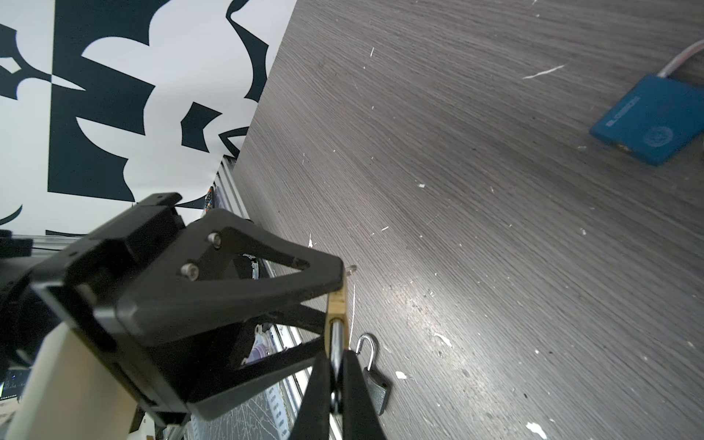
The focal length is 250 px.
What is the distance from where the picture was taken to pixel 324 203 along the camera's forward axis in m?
0.345

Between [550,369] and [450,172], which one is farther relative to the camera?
[450,172]

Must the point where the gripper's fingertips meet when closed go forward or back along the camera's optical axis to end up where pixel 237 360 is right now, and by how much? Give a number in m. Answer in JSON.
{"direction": "forward", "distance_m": 0.039}

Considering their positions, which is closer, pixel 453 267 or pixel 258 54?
pixel 453 267

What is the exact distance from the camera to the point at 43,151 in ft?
1.450

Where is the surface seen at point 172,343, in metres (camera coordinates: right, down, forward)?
(-0.072, 0.050, 0.108)

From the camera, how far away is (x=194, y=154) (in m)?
0.584

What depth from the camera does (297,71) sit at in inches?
16.37

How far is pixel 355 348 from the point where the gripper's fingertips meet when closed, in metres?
0.211

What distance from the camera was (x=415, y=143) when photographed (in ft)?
0.830

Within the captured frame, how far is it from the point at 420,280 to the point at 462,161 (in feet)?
0.362

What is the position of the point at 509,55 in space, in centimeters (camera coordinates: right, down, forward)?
(14.1, -12.7, 20.0)

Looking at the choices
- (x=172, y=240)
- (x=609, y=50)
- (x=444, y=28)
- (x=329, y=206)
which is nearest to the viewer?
(x=172, y=240)

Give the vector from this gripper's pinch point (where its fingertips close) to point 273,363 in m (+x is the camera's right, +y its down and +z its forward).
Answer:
(-0.029, 0.013, 0.025)

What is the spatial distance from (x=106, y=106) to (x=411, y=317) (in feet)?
1.993

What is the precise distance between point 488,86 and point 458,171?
0.226 ft

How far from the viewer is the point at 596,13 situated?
167 millimetres

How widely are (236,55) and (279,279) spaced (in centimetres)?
55.6

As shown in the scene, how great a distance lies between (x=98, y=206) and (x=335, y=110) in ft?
1.884

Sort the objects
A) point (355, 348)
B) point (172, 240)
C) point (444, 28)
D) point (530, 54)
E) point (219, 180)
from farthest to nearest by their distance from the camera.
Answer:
point (219, 180) > point (355, 348) > point (444, 28) > point (530, 54) > point (172, 240)

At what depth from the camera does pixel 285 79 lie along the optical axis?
44.2 centimetres

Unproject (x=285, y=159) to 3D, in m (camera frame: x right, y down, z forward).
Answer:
(-0.089, -0.101, 0.425)

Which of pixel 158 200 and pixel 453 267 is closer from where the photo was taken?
pixel 158 200

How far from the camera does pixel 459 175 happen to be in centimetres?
22.0

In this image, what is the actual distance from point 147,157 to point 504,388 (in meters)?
0.688

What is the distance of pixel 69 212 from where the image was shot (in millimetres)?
523

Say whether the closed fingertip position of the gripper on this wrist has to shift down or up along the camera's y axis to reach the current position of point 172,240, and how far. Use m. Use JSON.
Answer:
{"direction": "up", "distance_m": 0.043}
